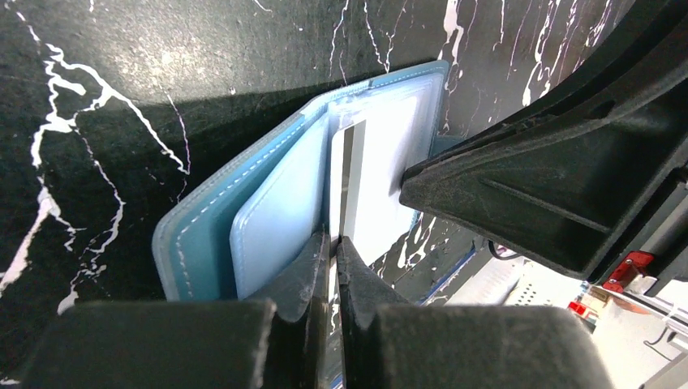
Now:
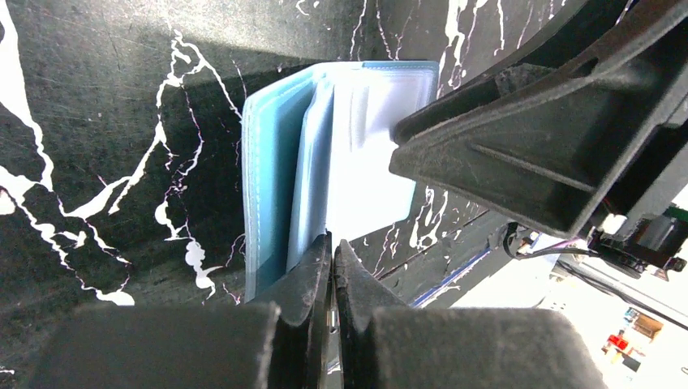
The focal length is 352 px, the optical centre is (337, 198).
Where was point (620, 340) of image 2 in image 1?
[579, 307]
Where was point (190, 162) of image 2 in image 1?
[106, 234]
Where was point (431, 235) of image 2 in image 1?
[419, 251]
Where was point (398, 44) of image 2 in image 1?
[390, 44]
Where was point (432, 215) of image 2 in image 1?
[421, 232]
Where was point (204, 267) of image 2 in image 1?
hidden
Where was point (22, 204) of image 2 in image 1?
out of view
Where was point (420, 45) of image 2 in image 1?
[415, 44]
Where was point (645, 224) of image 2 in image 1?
hidden
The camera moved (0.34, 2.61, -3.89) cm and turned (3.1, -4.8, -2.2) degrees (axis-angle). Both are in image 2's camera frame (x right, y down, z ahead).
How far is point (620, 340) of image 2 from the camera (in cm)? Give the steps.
Match in image 1: (579, 307)
Lens distortion: small
Corrected for the turn = (579, 307) rotated by (-3.1, 4.8, 2.2) degrees = (626, 347)
Disparity in y = 347 - 340 = 7 px, too small to triangulate
Estimated depth: about 244.0 cm
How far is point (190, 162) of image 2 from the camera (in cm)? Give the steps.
Match in image 1: (106, 234)
Lens distortion: small
Corrected for the turn = (106, 234) rotated by (-3.1, 4.8, 2.2) degrees = (143, 243)
Disparity in y = 243 - 162 = 81 px
Pixels from centre = 243 - 198 = 45 px
Depth = (focal length * move down - pixels from centre * move ahead) / disparity = (352 * 2.61 - 45 * (-3.89)) / 81 = (918.72 - (-175.05)) / 81 = 1093.77 / 81 = 13.5 cm
